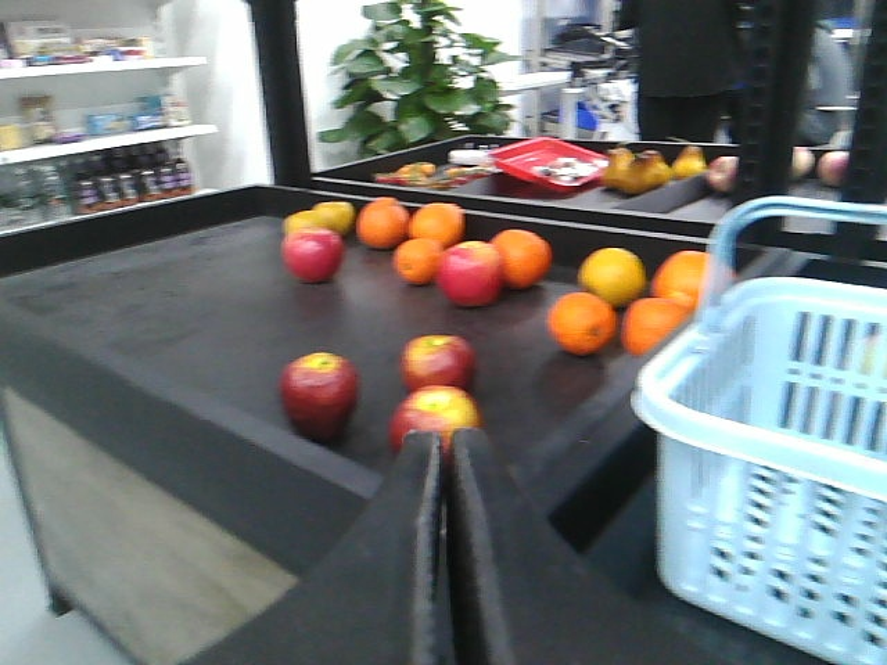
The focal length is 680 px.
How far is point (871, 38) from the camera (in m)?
0.793
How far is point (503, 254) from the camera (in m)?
0.999
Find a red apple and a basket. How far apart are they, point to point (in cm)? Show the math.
Red apple: pixel (319, 384), depth ≈ 62.3 cm
Basket: pixel (762, 401), depth ≈ 59.9 cm
Gap in the image plane ≈ 39.0 cm
Depth gap = 62.3 - 59.9 = 2.4 cm
Straight-line distance = sqrt(gap in the image plane^2 + depth gap^2) = sqrt(39.0^2 + 2.4^2) = 39.1 cm
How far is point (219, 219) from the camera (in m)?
1.544
